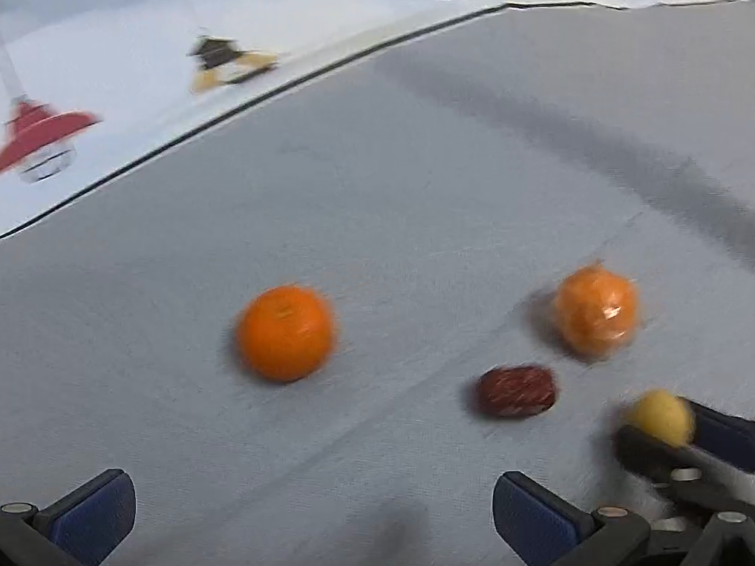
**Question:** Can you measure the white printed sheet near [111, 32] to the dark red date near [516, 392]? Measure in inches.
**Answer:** They're about 13.7 inches apart.

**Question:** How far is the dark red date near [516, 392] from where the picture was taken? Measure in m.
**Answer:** It's about 0.201 meters away.

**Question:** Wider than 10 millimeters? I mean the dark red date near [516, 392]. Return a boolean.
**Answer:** true

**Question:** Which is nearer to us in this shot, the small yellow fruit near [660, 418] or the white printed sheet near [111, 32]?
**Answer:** The small yellow fruit is closer to the camera.

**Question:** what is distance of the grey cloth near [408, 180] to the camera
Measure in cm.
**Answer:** Approximately 27.8 centimeters.

